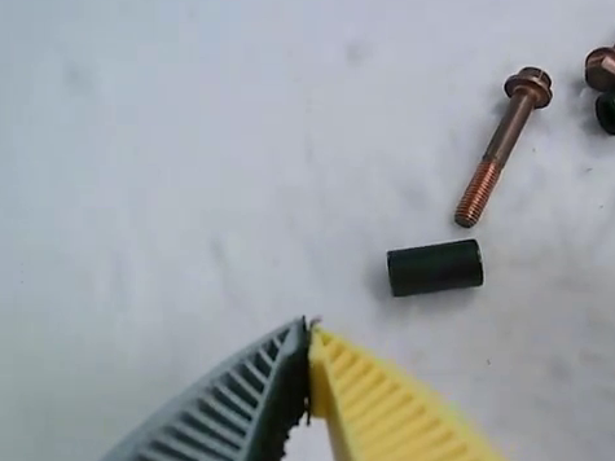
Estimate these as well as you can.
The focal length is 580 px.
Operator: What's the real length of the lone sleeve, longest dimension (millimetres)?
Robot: 34
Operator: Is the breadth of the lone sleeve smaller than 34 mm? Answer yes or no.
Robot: Yes.
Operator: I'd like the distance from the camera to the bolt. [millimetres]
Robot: 233
